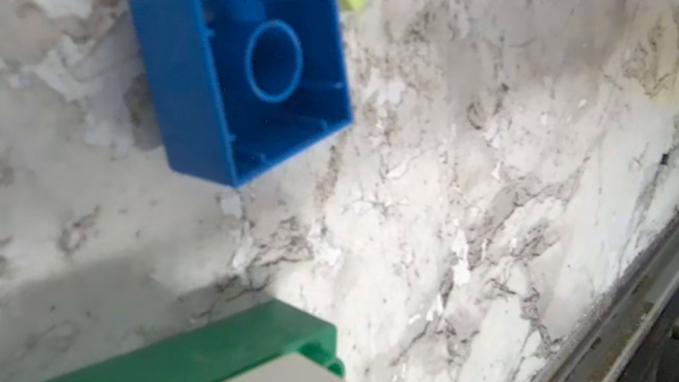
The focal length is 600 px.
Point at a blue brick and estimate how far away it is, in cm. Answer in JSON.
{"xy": [240, 41], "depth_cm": 10.0}
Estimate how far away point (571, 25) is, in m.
0.254
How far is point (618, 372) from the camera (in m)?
0.352
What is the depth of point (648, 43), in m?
0.333
